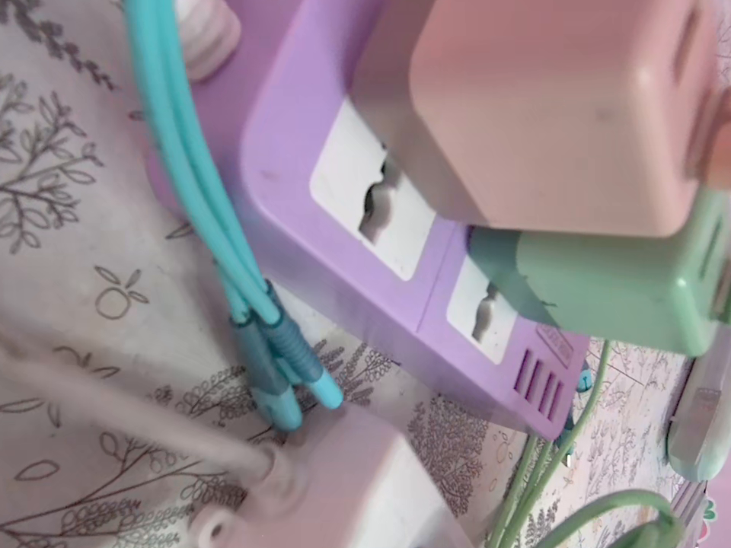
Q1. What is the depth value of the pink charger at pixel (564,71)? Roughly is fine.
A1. 64 mm

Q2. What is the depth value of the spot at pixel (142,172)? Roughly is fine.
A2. 96 mm

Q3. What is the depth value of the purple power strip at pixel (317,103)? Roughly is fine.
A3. 86 mm

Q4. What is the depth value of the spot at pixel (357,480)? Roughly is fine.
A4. 107 mm

